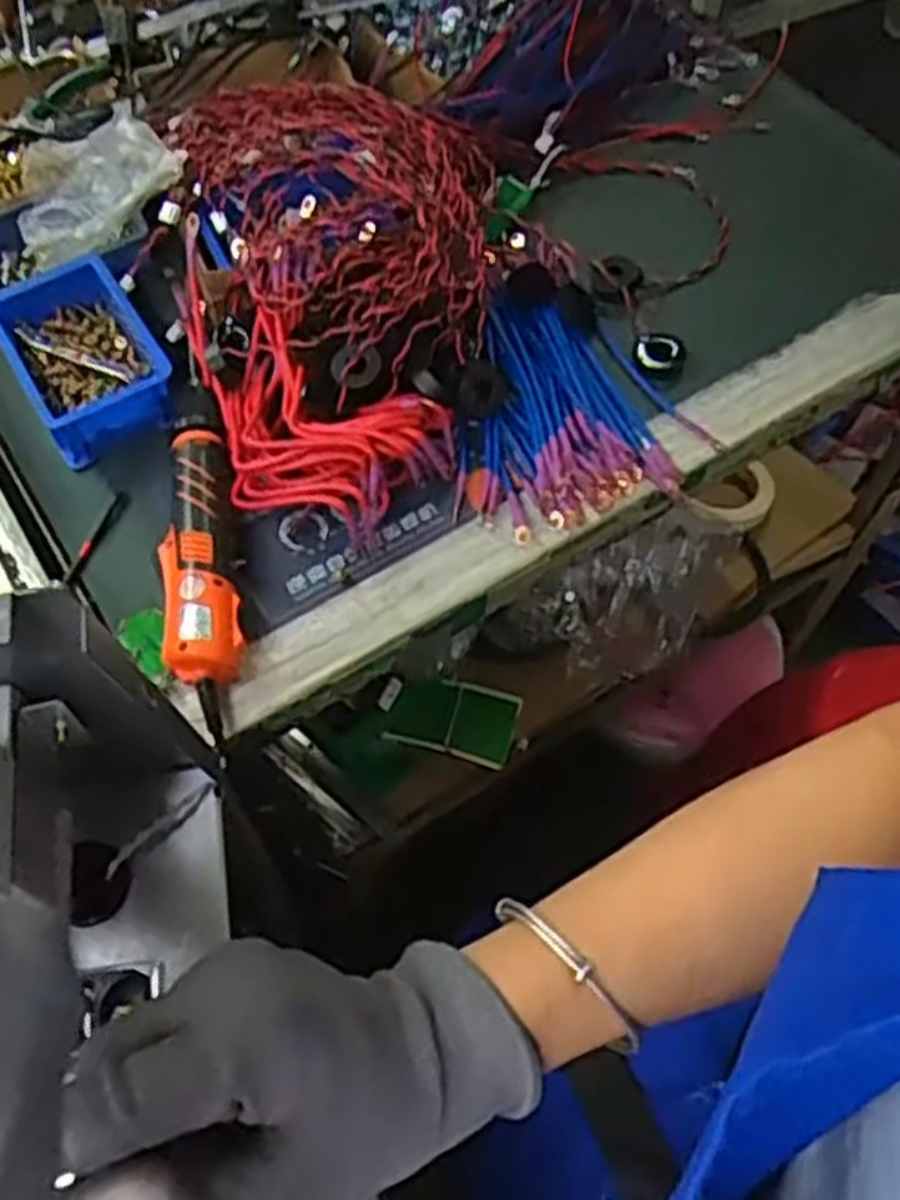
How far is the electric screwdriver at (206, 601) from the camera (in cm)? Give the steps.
Edge pixels: (197, 417), (218, 745)
Actual size across the line of sight ~ 21.8 cm
Apparent size = sqrt((218 - 197)**2 + (745 - 417)**2) = 329 px
Focal length ~ 1030 px
Distance = focal length * actual size / apparent size = 1030 * 21.8 / 329 = 68.2 cm
